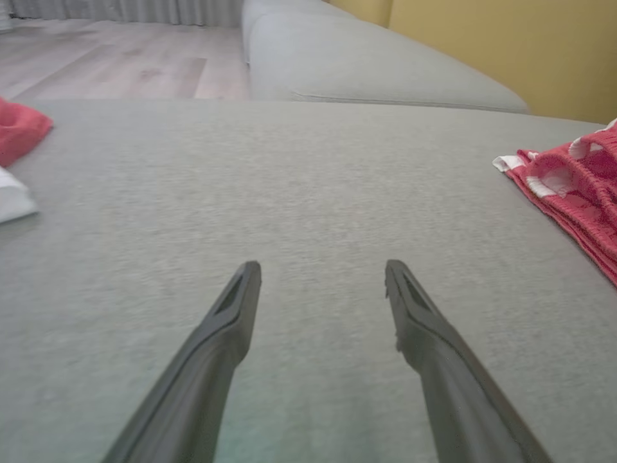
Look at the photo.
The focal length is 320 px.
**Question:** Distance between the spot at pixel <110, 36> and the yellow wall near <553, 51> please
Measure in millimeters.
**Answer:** 2838 mm.

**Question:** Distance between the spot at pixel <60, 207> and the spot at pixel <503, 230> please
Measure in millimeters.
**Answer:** 264 mm.

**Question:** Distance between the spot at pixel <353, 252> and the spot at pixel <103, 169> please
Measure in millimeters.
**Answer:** 175 mm.

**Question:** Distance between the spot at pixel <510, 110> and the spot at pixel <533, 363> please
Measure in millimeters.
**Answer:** 662 mm.

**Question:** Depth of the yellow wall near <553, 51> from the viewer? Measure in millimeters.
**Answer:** 642 mm.

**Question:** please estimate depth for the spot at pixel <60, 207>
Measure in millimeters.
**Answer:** 180 mm.

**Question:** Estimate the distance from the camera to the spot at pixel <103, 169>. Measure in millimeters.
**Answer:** 213 mm.

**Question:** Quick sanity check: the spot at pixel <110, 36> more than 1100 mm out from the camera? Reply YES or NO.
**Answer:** YES.

